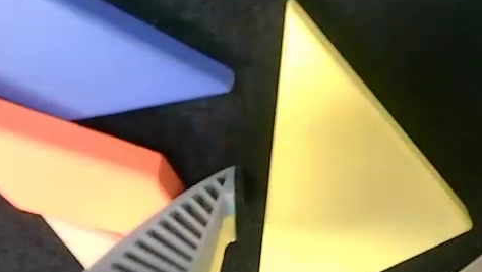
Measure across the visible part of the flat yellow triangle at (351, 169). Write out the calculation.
Actual span ~ 3.9 cm
Opposite edges: (270, 162), (443, 179)
Apparent span = sqrt((443 - 270)**2 + (179 - 162)**2) = 174 px
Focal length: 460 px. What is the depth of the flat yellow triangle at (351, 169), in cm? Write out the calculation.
Distance = focal length * actual span / apparent span = 460 * 3.9 / 174 = 10.3 cm
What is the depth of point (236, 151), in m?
0.107
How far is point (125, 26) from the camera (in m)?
0.086
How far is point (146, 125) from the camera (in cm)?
10.4
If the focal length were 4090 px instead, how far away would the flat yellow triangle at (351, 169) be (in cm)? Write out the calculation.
Distance = focal length * actual span / apparent span = 4090 * 3.9 / 174 = 91.7 cm
